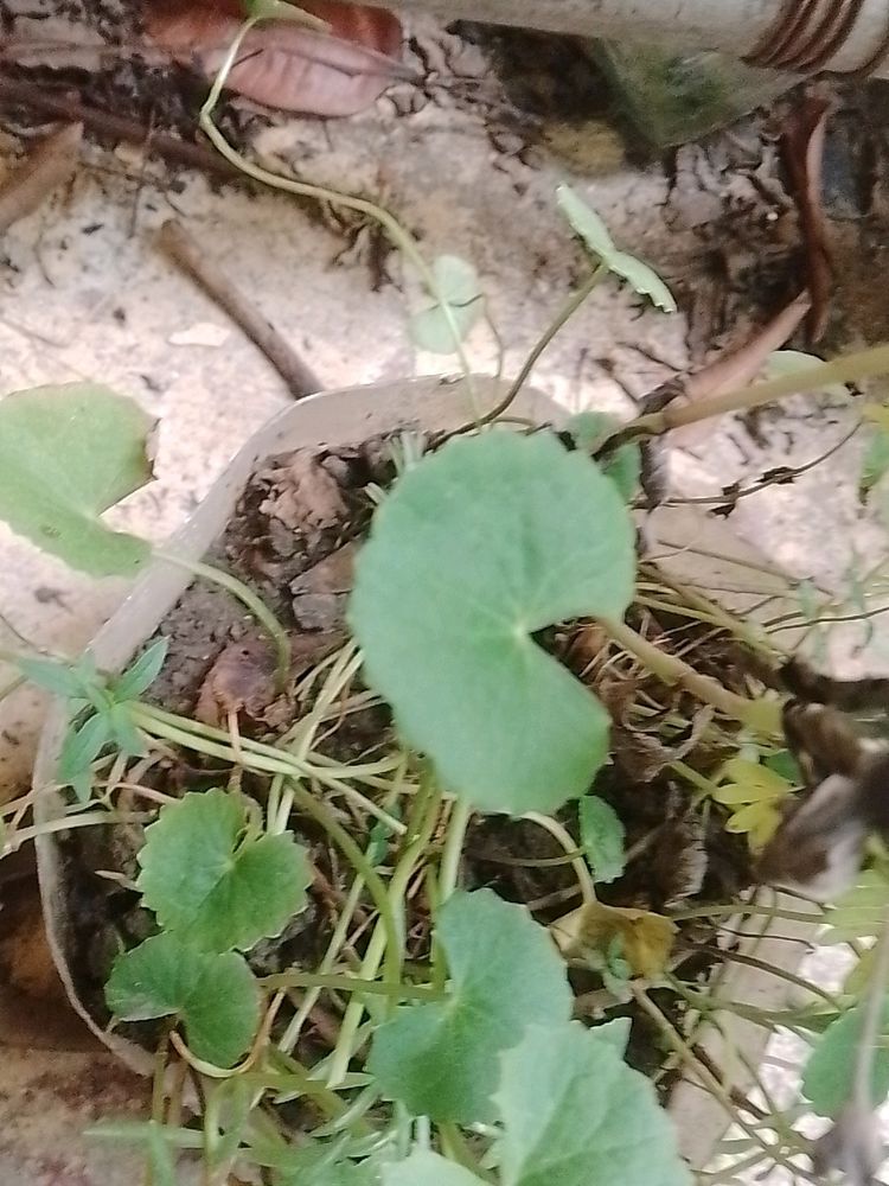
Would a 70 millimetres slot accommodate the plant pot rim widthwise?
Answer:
No
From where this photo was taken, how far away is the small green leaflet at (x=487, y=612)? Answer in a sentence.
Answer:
The range from the camera to the small green leaflet at (x=487, y=612) is 262 millimetres.
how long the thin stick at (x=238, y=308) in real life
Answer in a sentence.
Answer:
Taking its longest dimension, the thin stick at (x=238, y=308) measures about 51 millimetres.
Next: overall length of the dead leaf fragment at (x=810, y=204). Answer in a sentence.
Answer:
The overall length of the dead leaf fragment at (x=810, y=204) works out to 61 millimetres.
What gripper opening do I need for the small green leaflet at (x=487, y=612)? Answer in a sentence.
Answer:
The span of the small green leaflet at (x=487, y=612) from edge to edge is 55 millimetres.
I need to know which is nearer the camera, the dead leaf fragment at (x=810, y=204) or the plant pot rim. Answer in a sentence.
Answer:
Between the dead leaf fragment at (x=810, y=204) and the plant pot rim, the one that comes first in depth is the plant pot rim.
